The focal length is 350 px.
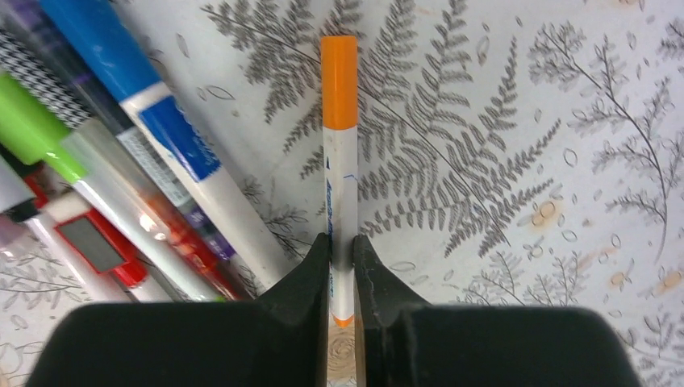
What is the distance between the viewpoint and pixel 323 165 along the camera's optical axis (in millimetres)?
138

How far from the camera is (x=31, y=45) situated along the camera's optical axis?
0.328ft

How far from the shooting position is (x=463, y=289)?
18.0 centimetres

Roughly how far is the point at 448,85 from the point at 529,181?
0.207ft

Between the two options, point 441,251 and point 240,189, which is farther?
point 441,251

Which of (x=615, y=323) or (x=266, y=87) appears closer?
(x=266, y=87)

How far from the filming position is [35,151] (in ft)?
0.345

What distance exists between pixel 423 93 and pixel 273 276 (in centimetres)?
9.3

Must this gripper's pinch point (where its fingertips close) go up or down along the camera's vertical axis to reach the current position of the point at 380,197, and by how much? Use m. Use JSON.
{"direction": "up", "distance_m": 0.018}

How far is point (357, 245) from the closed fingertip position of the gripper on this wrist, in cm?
2.5

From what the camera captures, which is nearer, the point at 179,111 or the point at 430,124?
the point at 179,111

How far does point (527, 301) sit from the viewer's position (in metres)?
0.194

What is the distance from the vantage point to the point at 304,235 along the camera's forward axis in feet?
0.491

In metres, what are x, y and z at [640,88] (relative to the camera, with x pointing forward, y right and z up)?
(0.151, 0.129, 0.048)

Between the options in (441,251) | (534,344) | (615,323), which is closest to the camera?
(534,344)

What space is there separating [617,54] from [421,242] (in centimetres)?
11.3

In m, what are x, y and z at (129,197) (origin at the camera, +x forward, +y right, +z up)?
(0.120, -0.075, 0.000)

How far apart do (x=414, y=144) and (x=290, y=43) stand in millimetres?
61

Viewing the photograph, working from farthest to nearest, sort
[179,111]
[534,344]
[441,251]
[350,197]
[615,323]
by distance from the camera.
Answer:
[615,323] → [441,251] → [350,197] → [179,111] → [534,344]

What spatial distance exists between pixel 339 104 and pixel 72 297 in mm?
134

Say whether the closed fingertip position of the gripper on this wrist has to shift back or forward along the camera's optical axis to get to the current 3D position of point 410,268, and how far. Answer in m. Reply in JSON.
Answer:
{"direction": "forward", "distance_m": 0.019}

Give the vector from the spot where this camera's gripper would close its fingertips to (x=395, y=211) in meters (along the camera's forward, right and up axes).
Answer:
(0.004, 0.023, 0.012)

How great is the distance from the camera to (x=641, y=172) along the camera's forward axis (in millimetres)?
171

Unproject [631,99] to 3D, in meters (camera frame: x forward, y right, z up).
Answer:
(0.152, 0.126, 0.043)

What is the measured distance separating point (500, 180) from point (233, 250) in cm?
12.0

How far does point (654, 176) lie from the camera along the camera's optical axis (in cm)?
17.4

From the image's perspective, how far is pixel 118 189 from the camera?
0.387 feet
